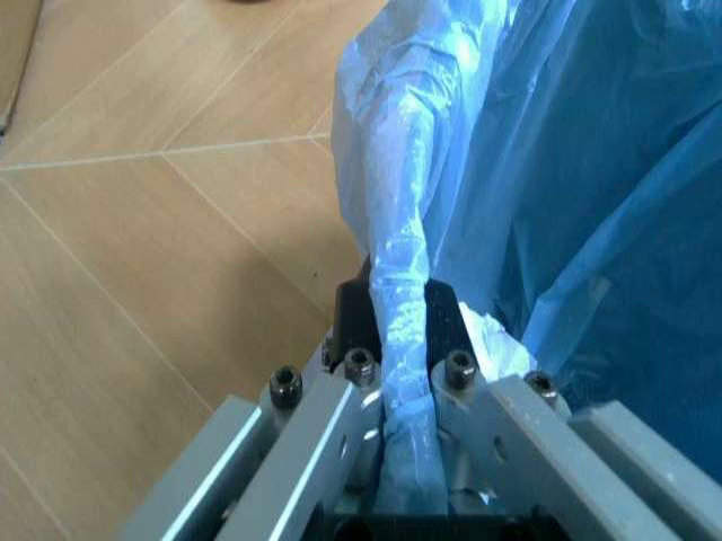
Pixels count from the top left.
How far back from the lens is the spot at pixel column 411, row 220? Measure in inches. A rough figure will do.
roughly 4 inches
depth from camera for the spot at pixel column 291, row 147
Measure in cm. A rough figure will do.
roughly 50 centimetres
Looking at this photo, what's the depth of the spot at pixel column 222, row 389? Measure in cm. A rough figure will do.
roughly 40 centimetres
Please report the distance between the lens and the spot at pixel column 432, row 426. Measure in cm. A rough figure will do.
roughly 9 centimetres
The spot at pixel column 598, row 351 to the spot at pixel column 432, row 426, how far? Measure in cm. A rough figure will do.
roughly 21 centimetres
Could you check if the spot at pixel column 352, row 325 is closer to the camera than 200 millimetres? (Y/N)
Y
